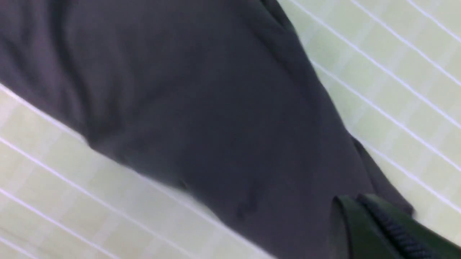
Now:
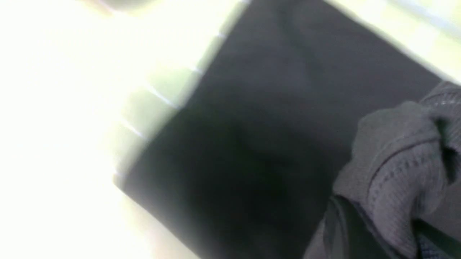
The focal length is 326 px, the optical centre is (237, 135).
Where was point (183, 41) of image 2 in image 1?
out of view
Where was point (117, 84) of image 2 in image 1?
out of view
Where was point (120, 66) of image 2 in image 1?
out of view
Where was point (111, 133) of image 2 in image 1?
out of view
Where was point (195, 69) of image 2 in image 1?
out of view
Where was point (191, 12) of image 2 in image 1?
out of view
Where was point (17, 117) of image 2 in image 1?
out of view
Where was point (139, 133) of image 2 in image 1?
out of view
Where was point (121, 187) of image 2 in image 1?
out of view
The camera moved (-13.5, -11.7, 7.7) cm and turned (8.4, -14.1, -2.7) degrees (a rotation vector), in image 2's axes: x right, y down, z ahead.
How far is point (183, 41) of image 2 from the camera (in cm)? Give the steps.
Same point in image 1: out of view, so can't triangulate
Estimated depth ≈ 30.4 cm
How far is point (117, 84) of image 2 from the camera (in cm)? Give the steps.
Same point in image 1: out of view, so can't triangulate
Estimated depth ≈ 30.7 cm
